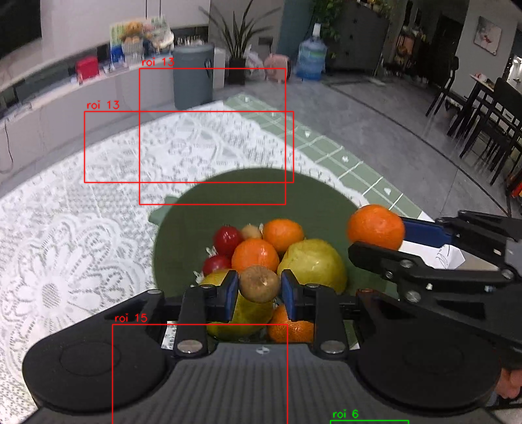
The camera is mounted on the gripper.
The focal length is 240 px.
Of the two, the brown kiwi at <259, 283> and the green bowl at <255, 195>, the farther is the green bowl.
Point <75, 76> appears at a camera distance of 101.9 cm.
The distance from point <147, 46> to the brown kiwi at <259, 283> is 172.9 cm.
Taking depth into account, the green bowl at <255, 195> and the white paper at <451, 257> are 35.0 cm apart.
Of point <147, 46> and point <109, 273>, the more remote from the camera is point <147, 46>.
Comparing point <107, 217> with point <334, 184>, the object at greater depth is point <334, 184>.
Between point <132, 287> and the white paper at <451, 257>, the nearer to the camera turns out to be point <132, 287>.
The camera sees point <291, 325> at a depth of 18.6 cm.
